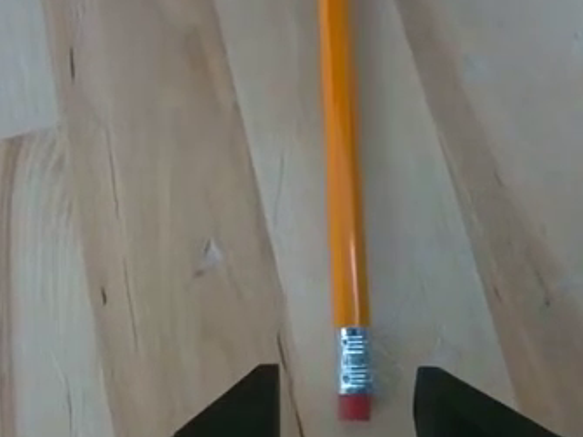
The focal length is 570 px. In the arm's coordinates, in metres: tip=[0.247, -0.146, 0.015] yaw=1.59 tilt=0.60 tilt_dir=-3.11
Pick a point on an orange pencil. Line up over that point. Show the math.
Orange pencil: at (345, 183)
Spot straight below the gripper: (345, 394)
Gap right in the picture ~ 0.001 m
Gap up in the picture ~ 0.047 m
Picture right, in the arm's axes = (cos(yaw), sin(yaw)) = (cos(1.59), sin(1.59)) = (-0.019, 1.000)
Picture up, in the arm's axes = (-sin(yaw), cos(yaw)) = (-1.000, -0.019)
Move = gap right * picture right + gap up * picture up = 0.001 * (-0.019, 1.000) + 0.047 * (-1.000, -0.019) = (-0.047, 0.000) m
Goal = tip + move = (0.247, -0.146) + (-0.047, 0.000) = (0.200, -0.146) m
Length of the move = sqrt((-0.047)**2 + 0.000**2) = 0.047 m
Lined up before moving (within 0.02 m)? 0.047 >= 0.02, so no
